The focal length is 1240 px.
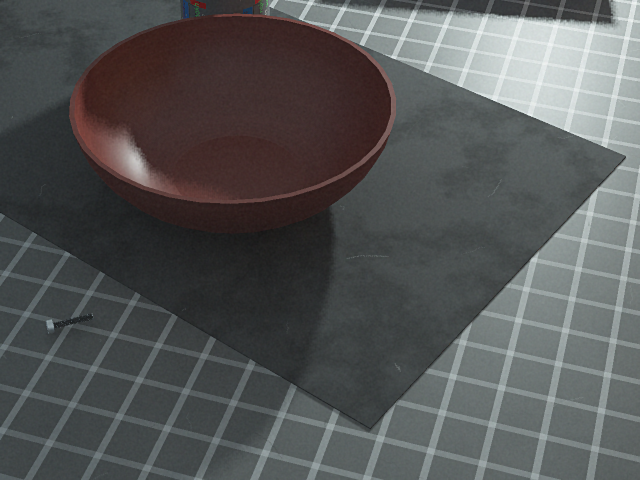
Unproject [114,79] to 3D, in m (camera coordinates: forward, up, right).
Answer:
(0.772, 0.100, -0.128)

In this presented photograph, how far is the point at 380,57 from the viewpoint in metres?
0.88

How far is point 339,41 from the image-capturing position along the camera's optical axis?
78.2 cm

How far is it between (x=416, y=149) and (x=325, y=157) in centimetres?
6.3

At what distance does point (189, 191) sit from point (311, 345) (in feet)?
0.47

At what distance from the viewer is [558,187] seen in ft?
2.52

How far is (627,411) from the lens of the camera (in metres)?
0.63

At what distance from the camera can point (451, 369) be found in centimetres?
65.4

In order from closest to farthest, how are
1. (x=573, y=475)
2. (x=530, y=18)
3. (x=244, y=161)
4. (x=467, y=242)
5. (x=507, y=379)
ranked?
(x=573, y=475), (x=507, y=379), (x=467, y=242), (x=244, y=161), (x=530, y=18)

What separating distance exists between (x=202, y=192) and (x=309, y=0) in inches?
9.62

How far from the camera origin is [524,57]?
34.63 inches

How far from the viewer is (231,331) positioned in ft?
2.20

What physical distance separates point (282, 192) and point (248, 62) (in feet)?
0.35

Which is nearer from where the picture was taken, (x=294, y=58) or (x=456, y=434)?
(x=456, y=434)

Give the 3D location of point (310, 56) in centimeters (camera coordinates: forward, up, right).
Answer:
(79.8, 11.9, -0.6)

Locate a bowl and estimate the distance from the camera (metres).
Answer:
(233,120), 0.804 metres

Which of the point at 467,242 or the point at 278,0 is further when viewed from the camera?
the point at 278,0

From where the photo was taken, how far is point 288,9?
92.3 cm
